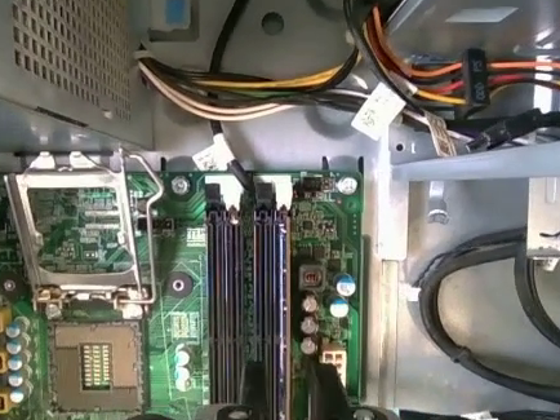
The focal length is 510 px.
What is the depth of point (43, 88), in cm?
10.7
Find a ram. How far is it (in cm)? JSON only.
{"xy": [283, 352], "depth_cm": 21.1}
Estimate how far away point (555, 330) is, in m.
0.214
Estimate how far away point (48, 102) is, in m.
0.110
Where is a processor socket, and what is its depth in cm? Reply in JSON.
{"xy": [93, 365], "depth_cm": 22.6}
